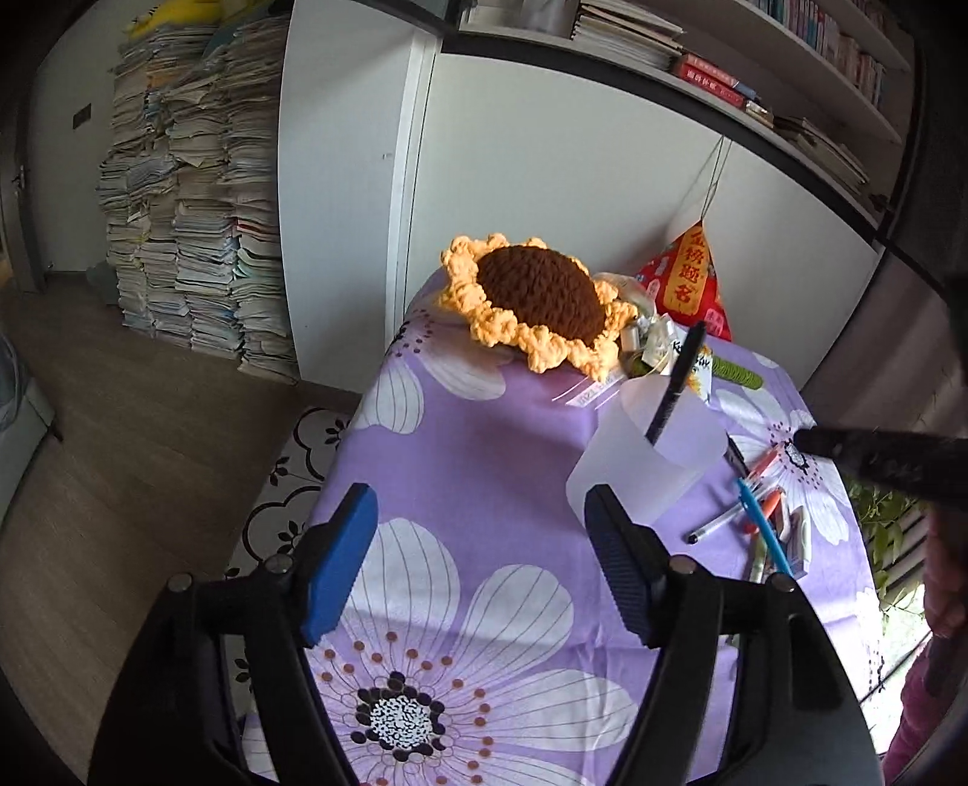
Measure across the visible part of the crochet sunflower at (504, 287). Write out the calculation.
Physical span: about 19.6 cm
Opposite edges: (442, 253), (617, 349)
Span in pixels = sqrt((617 - 442)^2 + (349 - 253)^2) = 200 px
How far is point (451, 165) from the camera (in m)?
0.547
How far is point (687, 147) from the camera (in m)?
0.459
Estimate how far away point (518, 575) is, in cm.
20.5
